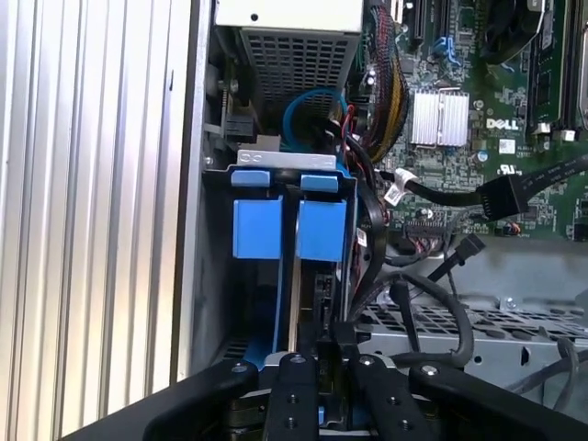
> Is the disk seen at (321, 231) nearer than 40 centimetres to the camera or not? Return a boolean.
true
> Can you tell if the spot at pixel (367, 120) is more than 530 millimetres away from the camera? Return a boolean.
false
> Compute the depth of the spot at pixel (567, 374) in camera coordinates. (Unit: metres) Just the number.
0.198
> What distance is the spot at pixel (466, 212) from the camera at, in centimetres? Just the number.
29.5
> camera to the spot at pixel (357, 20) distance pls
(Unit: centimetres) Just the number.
15.1
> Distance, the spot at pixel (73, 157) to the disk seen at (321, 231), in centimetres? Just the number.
26.8
